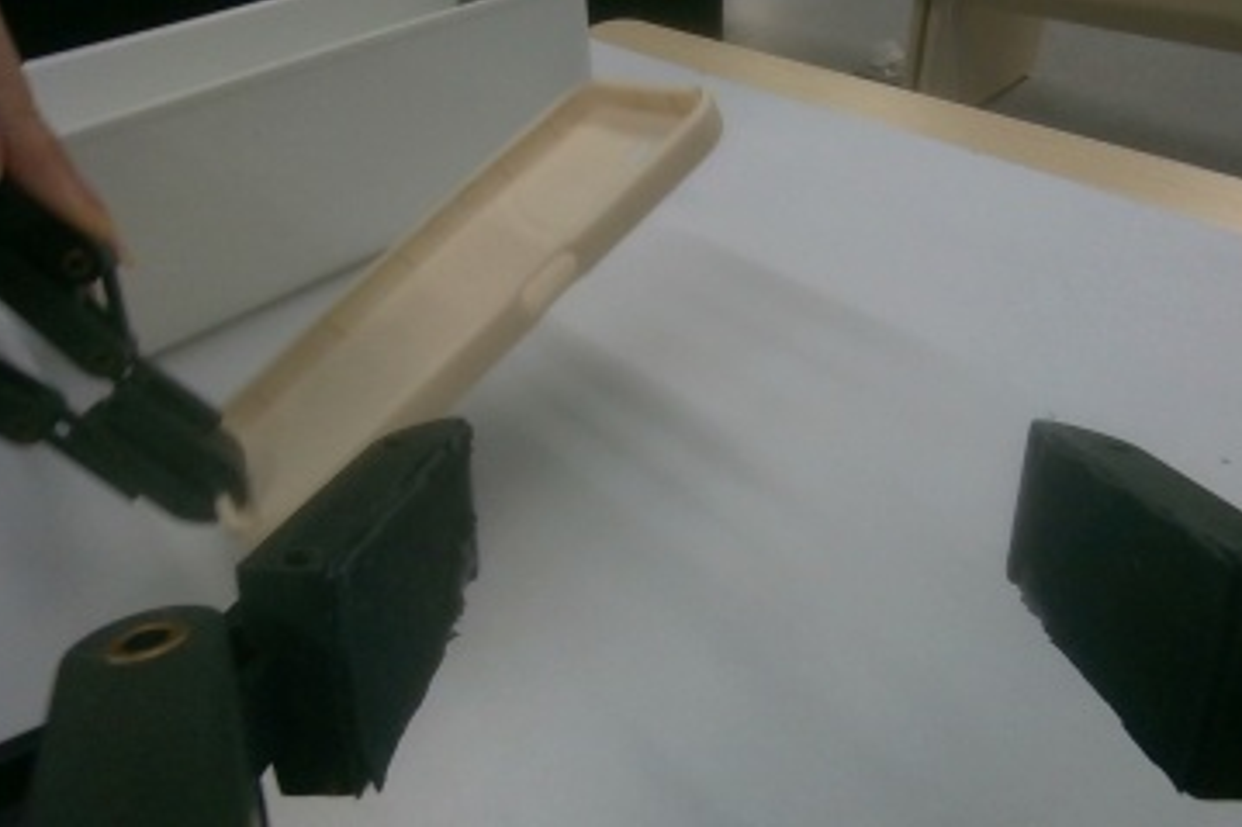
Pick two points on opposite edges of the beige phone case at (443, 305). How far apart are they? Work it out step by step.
Physical size: about 18.2 cm
Opposite edges: (222, 519), (668, 89)
Size in pixels = sqrt((668 - 222)^2 + (519 - 89)^2) = 620 px
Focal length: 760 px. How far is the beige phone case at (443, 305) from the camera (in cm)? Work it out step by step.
Depth = focal length * physical size / size in pixels = 760 * 18.2 / 620 = 22.3 cm
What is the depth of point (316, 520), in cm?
7.1
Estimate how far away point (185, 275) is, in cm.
30.3
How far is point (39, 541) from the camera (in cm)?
24.7
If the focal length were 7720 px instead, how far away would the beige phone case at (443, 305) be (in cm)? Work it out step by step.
Depth = focal length * physical size / size in pixels = 7720 * 18.2 / 620 = 226.6 cm
